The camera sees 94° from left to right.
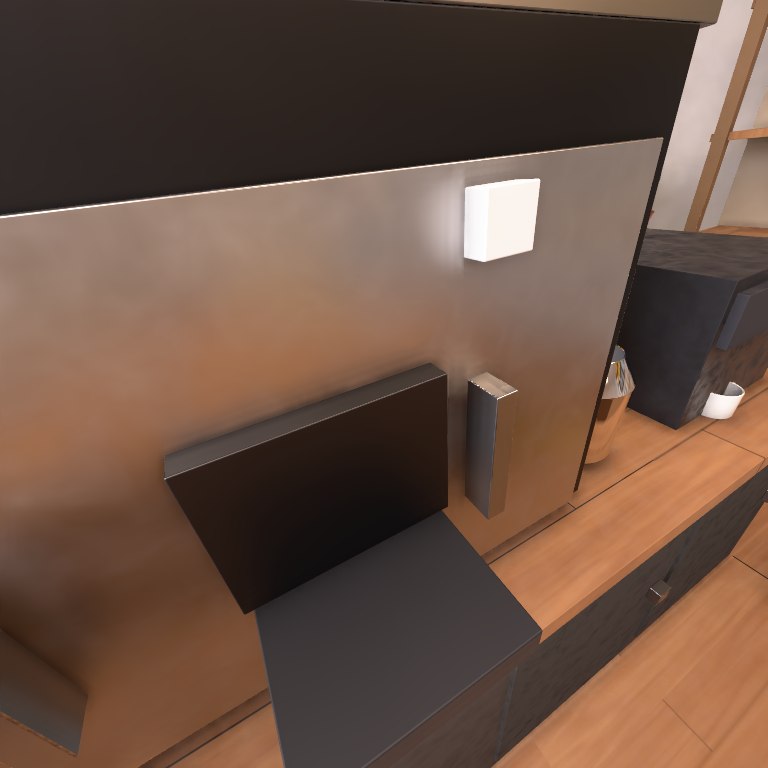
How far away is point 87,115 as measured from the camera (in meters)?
0.20

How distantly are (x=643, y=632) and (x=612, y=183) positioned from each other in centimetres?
168.2

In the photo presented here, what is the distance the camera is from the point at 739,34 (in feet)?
6.59

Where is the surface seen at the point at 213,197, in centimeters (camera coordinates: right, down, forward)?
(-11.1, -12.1, 23.1)

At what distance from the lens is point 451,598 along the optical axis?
363 mm

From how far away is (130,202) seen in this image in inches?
8.39

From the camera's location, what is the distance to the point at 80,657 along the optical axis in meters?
0.33

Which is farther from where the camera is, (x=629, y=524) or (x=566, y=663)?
(x=566, y=663)

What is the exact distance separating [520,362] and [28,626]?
54.5 centimetres

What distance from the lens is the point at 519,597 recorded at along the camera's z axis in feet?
1.91

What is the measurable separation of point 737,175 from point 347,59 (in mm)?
3003

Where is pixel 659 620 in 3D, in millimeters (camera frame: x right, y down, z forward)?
(1072, 920, 1379)

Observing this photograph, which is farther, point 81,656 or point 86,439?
point 81,656

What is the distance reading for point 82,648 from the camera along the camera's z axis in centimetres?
32.9

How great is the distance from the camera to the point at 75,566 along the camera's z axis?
0.29 metres

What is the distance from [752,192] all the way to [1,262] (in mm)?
3205

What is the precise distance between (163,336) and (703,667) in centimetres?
191.9

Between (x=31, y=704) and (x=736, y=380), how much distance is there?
54.75 inches

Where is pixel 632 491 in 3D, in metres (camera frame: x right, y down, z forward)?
(0.516, 0.223, 0.736)

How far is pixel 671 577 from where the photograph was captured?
3.559 ft

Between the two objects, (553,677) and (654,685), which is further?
(654,685)

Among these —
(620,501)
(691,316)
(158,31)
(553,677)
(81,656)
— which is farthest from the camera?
(553,677)

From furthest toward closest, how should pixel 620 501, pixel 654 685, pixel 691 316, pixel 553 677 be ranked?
pixel 654 685 → pixel 553 677 → pixel 691 316 → pixel 620 501
